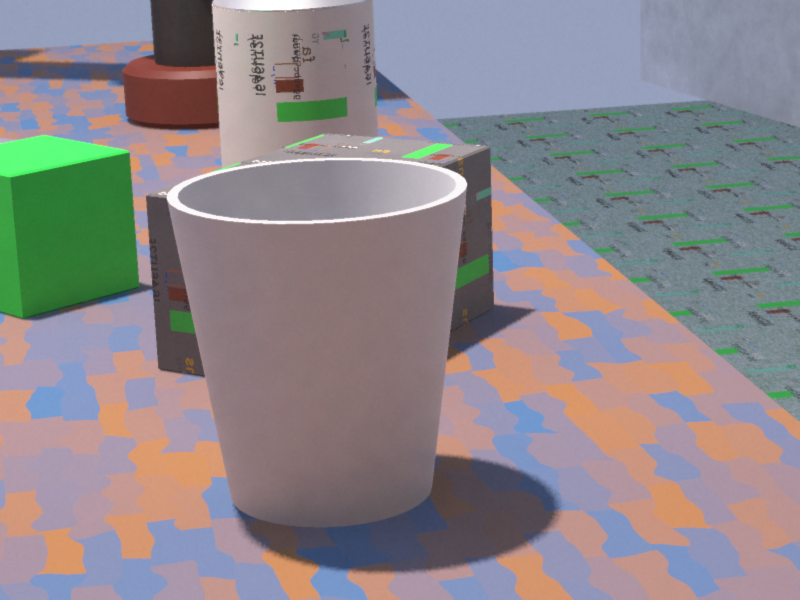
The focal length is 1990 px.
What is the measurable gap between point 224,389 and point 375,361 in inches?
1.84

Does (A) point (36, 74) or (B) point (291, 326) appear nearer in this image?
(B) point (291, 326)

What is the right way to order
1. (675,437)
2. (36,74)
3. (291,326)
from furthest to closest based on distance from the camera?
1. (36,74)
2. (675,437)
3. (291,326)

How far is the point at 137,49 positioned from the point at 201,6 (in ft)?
1.121

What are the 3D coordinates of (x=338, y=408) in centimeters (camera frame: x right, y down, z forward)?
(-1.7, 3.1, 56.1)

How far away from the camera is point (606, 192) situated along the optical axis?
4.475m

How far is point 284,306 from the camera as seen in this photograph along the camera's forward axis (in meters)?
0.549

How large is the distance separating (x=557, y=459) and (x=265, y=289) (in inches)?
4.96

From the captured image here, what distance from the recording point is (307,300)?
21.53 inches

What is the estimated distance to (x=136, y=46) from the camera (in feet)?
5.020

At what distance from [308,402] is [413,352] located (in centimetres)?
3.3

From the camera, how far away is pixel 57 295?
0.809 m

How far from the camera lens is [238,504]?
0.591 metres

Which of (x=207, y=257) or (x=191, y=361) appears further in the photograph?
(x=191, y=361)

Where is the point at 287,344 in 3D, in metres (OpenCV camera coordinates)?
(-0.031, 0.012, 0.553)

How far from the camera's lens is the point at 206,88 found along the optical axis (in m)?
1.177

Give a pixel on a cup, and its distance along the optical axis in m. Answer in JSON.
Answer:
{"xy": [323, 329], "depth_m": 0.551}

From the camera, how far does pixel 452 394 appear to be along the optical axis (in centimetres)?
68.9
